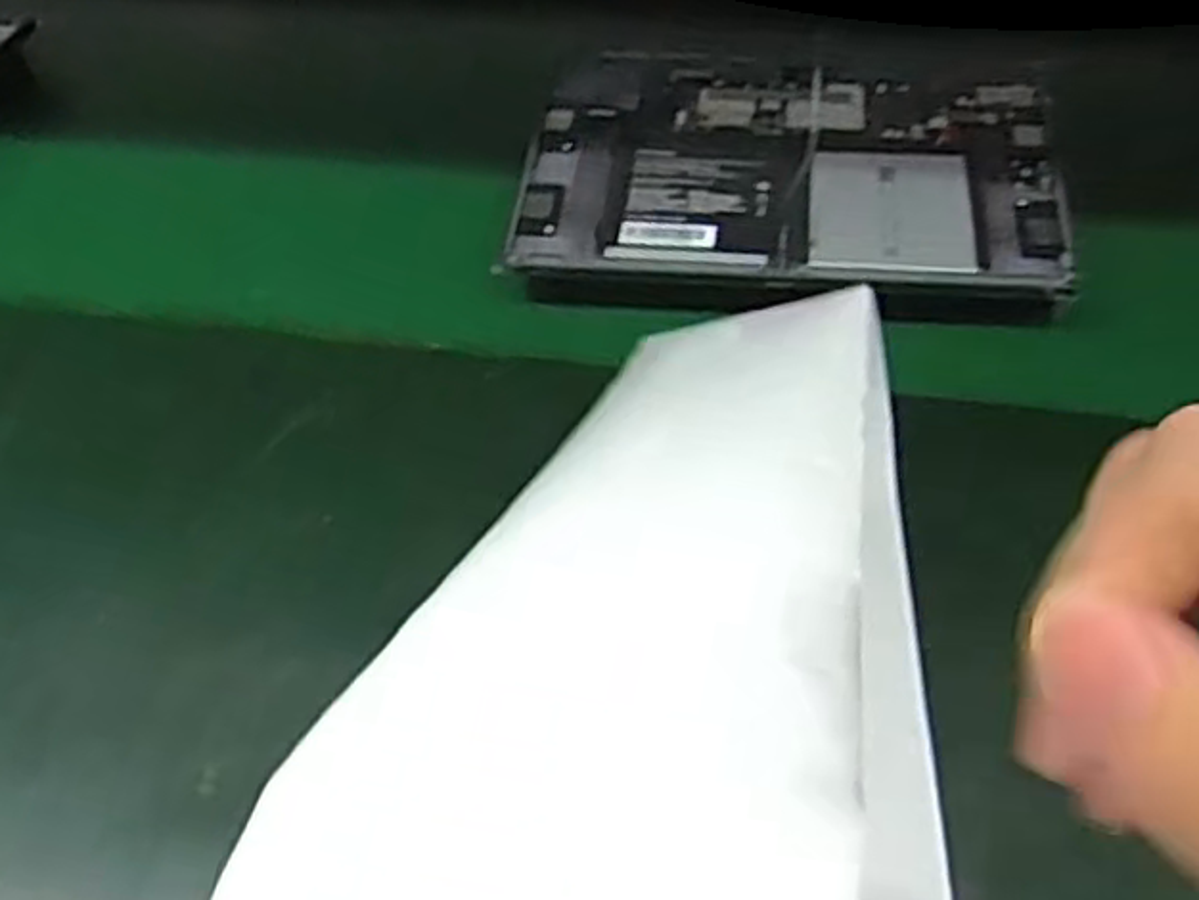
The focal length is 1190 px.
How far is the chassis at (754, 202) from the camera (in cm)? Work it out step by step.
Edges: (522, 174), (1068, 199)
Real size ≈ 26.5 cm
Apparent size = √((1068 - 522)² + (199 - 174)²) = 547 px
Distance = focal length · real size / apparent size = 1190 · 26.5 / 547 = 57.7 cm
